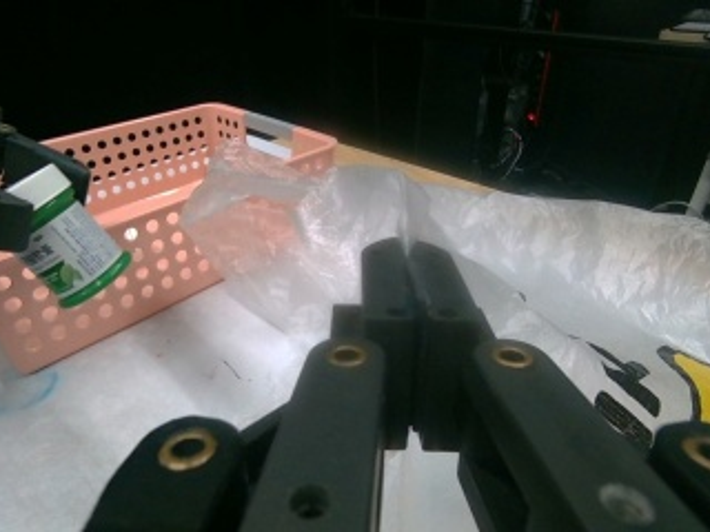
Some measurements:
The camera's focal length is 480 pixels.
What's the distance between pixel column 427, row 422 and pixel column 487, row 176, in centimeters? Format: JSON Answer: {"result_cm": 196.4}
When you look at this photo, can you tell me which of the two, pixel column 373, row 357 or pixel column 378, row 67, is positioned farther away from the camera that took it? Format: JSON Answer: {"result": "pixel column 378, row 67"}
Distance from pixel column 373, row 357 to pixel column 378, row 67, in centimeters? Format: JSON Answer: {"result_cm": 151.6}
